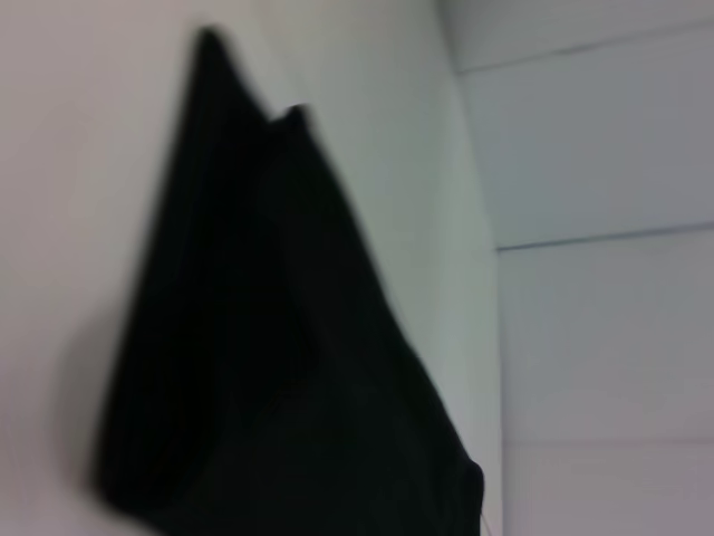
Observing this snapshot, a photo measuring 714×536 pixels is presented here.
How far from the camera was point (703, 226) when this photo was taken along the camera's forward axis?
1.18m

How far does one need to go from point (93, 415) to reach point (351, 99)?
0.34 meters

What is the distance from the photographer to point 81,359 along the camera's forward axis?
19.1cm

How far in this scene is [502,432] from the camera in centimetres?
108.3

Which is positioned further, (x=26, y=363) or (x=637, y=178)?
(x=637, y=178)

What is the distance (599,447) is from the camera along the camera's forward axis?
3.328 ft

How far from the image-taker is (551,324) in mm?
1172

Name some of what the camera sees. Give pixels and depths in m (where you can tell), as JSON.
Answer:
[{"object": "shirt", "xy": [289, 369]}, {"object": "pale counter", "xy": [68, 225], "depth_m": 0.193}]

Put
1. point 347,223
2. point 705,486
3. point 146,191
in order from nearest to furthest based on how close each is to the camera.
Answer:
point 146,191 → point 347,223 → point 705,486

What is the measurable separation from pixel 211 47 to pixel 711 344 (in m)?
1.01

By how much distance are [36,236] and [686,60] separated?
1.01 m

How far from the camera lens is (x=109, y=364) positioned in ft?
0.66

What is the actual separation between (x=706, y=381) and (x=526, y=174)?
0.43m

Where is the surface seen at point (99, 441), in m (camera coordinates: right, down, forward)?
(-0.071, 0.048, 0.194)

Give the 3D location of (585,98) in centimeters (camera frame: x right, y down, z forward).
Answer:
(35.7, -26.3, 103.9)

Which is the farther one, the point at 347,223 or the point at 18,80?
the point at 347,223

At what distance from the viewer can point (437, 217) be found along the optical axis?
0.75 m

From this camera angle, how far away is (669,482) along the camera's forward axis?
95.2cm
